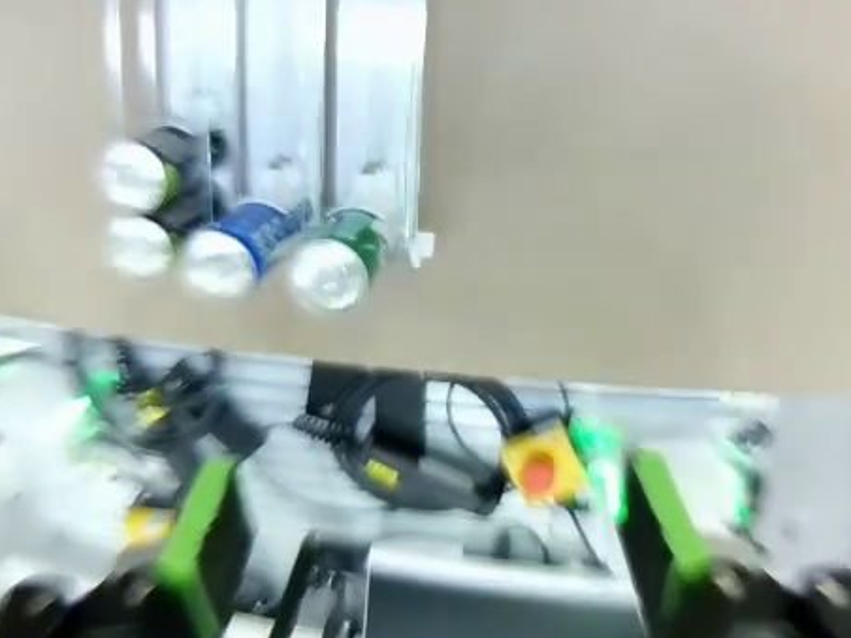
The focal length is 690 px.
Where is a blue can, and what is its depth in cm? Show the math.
Pixel: (232, 255)
Edge pixels: (220, 218), (273, 264)
Apparent size = √((273 - 220)² + (264 - 218)²) = 70 px
True size ≈ 4.7 cm
Distance from the camera = focal length × true size / apparent size = 690 × 4.7 / 70 = 46.3 cm
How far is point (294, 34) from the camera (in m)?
0.504
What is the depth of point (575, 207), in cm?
53.8
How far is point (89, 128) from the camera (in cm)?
55.6
